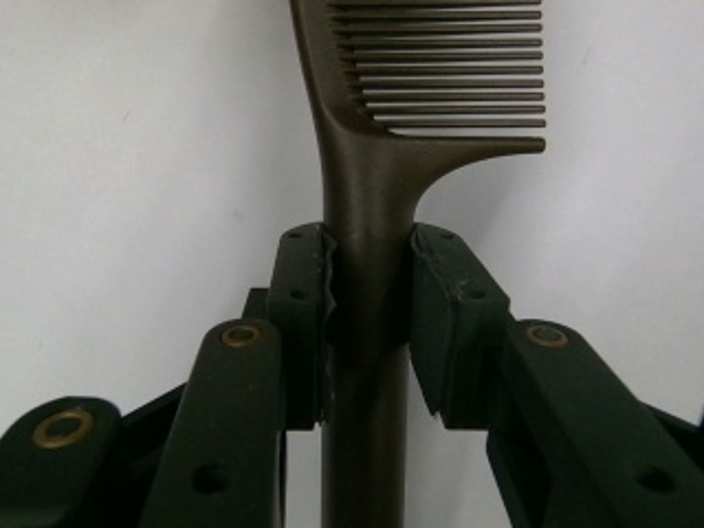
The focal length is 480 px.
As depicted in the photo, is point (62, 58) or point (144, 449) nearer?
point (144, 449)

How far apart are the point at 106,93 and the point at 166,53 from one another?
24mm

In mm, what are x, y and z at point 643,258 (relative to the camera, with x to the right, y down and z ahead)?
(79, -1, 131)

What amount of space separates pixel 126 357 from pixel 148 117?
7.6 centimetres

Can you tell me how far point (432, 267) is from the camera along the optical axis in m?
0.088

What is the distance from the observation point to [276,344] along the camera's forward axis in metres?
0.070

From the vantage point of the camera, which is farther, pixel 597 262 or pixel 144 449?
pixel 597 262

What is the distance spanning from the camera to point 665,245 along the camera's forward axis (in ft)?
0.429

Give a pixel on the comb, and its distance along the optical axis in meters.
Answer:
(366, 254), 0.096 meters

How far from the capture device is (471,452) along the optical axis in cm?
13.1

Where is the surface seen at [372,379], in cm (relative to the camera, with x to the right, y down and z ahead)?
(0.4, 2.3, 9.7)

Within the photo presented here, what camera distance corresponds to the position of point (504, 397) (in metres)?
0.075

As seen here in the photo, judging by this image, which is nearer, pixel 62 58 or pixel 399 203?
pixel 399 203

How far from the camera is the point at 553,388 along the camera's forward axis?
6.2 centimetres

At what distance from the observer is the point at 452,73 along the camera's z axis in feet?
0.301

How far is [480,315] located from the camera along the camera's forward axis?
77 mm

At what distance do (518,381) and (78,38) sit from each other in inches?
6.74
